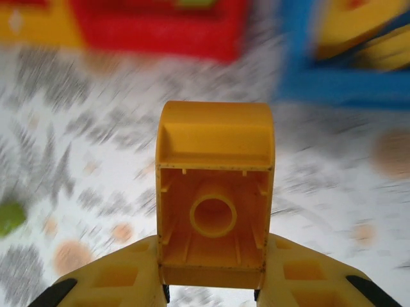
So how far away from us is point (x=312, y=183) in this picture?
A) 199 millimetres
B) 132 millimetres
A) 199 millimetres

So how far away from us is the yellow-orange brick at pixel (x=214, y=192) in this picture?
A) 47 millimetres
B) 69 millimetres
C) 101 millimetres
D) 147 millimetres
B) 69 millimetres

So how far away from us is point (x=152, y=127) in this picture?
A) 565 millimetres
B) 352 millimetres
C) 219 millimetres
C) 219 millimetres

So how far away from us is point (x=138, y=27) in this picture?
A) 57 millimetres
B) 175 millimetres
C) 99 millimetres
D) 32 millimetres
B) 175 millimetres

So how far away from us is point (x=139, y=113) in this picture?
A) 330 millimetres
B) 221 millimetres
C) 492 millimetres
B) 221 millimetres

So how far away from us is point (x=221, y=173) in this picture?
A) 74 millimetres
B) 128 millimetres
A) 74 millimetres

